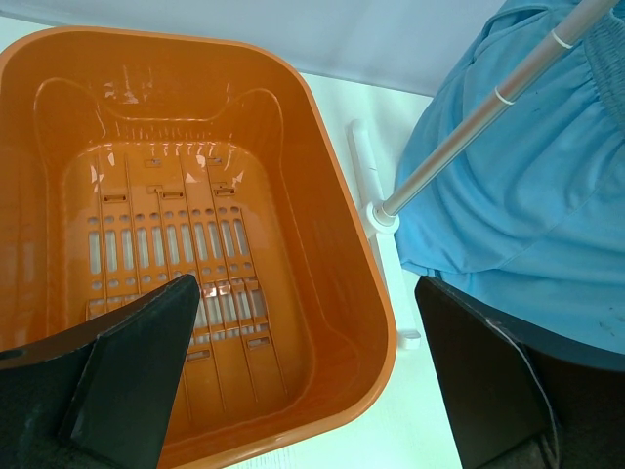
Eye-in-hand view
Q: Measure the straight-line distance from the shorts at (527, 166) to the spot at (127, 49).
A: 44 centimeters.
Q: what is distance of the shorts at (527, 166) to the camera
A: 43 centimeters.
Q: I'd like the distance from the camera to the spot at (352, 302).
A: 35 centimeters.
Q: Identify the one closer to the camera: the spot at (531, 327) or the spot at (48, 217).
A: The spot at (531, 327).
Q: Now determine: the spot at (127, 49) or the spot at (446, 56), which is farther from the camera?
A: The spot at (446, 56).
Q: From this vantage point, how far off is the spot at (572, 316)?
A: 41 centimeters.
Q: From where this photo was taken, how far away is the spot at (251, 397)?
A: 39 centimeters.
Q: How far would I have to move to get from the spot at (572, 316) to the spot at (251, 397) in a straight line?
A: 35 centimeters.
